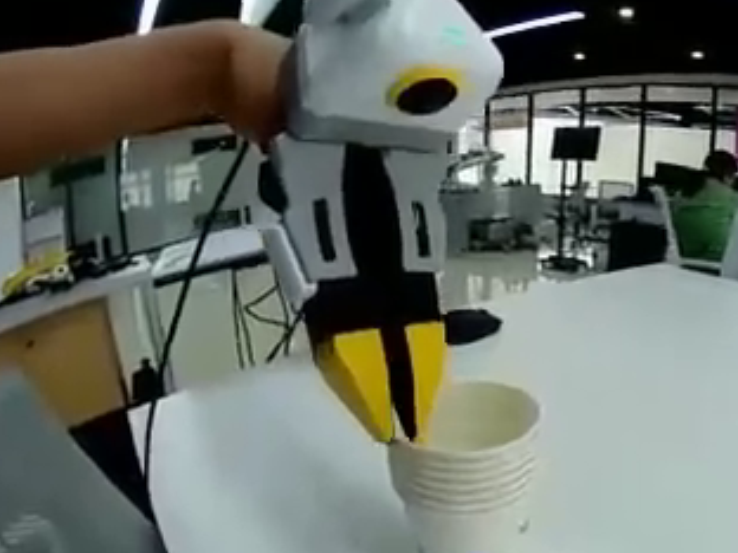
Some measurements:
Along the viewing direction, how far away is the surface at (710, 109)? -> 443.8 centimeters
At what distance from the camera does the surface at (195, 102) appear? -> 25.8 centimeters
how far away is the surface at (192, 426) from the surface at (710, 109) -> 589.9 centimeters
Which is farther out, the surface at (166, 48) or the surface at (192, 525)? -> the surface at (192, 525)
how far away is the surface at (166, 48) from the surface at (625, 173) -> 563.3 centimeters
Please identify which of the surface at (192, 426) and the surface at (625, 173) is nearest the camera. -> the surface at (192, 426)
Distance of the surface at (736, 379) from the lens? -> 45.0 centimeters
